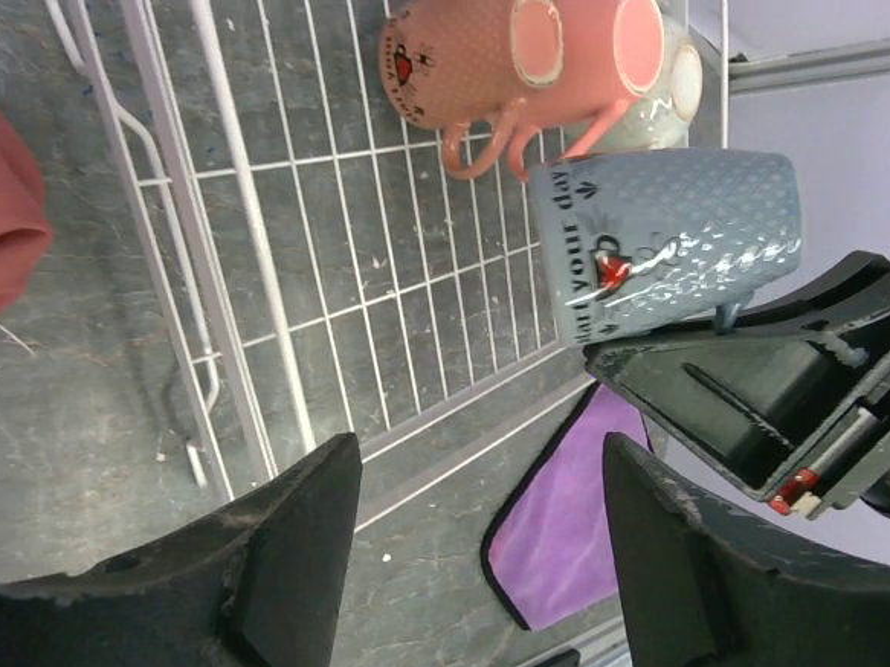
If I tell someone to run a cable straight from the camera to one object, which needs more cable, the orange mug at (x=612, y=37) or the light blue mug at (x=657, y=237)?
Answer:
The orange mug
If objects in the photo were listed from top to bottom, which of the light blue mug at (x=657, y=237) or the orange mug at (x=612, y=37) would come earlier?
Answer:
The orange mug
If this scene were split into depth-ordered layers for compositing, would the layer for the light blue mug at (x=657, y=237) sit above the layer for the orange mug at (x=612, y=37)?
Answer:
Yes
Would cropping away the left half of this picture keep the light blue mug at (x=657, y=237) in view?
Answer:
Yes
